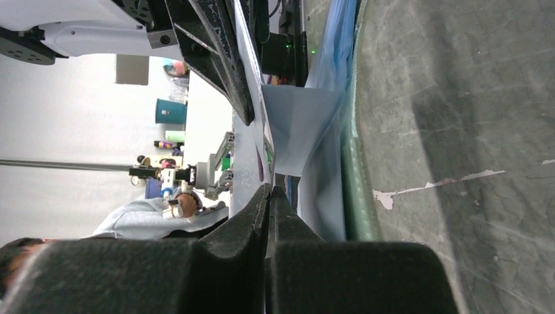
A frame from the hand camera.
more remote of the point at (169, 155) and the point at (172, 225): the point at (169, 155)
distance camera to the point at (451, 144): 0.17 m
the point at (66, 182) observed depth: 2.47 m
the point at (7, 159) distance from viewpoint: 2.38 m
the point at (86, 229)/the point at (430, 54) closer to camera: the point at (430, 54)
